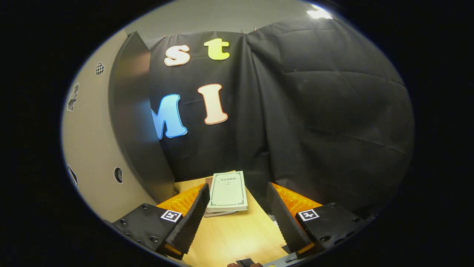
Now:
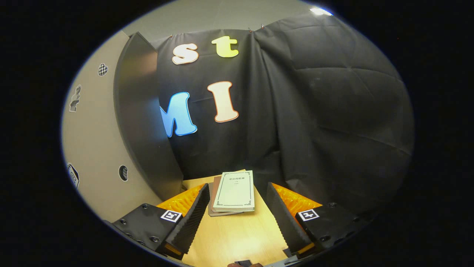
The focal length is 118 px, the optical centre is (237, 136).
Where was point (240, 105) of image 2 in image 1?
[229, 107]
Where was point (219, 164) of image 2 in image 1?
[209, 165]
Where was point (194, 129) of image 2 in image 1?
[185, 132]
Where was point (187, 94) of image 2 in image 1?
[178, 96]
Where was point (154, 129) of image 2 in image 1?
[146, 131]
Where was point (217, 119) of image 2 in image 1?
[206, 121]
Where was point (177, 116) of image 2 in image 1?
[167, 118]
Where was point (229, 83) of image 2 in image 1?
[219, 86]
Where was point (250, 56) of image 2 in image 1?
[241, 59]
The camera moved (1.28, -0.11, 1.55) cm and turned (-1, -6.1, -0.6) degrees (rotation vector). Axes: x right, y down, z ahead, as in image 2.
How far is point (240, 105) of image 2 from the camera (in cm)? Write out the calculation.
In image 1: (229, 107)
Lens distortion: too large to triangulate
Depth by eye ≈ 77.5 cm
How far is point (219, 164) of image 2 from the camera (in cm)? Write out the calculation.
In image 1: (209, 165)
Lens distortion: too large to triangulate
Depth by eye ≈ 82.8 cm
